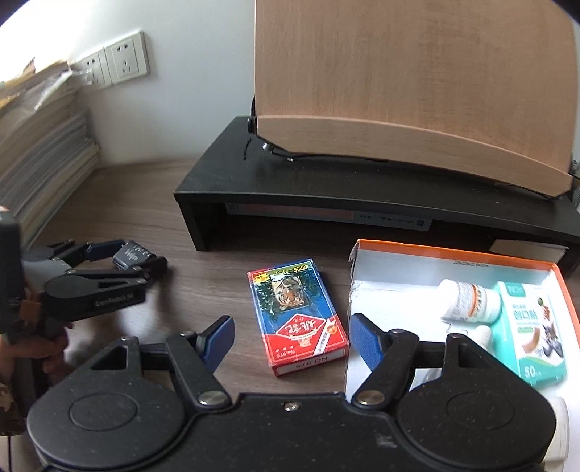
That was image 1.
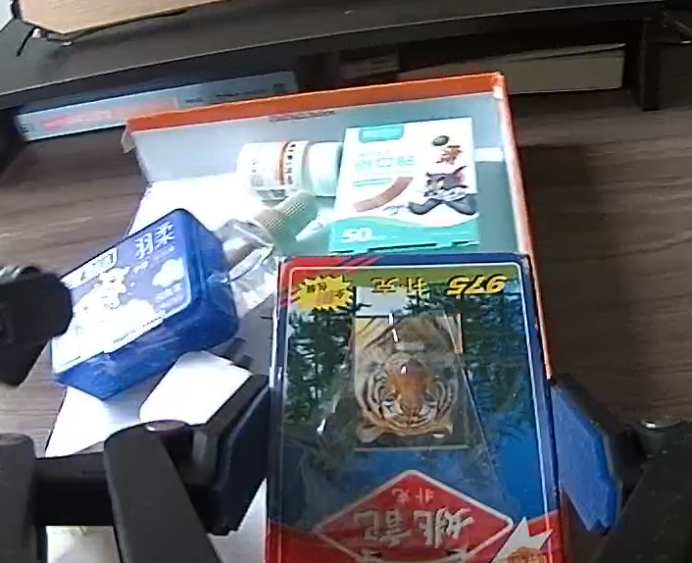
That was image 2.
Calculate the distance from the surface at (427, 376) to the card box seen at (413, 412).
0.8 cm

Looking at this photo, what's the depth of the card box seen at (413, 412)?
13.2 cm

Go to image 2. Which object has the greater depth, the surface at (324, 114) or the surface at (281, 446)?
The surface at (324, 114)

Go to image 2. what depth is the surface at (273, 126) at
42.1 cm

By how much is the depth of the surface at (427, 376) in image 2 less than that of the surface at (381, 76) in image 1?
6.0 cm

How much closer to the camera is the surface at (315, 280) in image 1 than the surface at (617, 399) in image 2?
6.4 cm

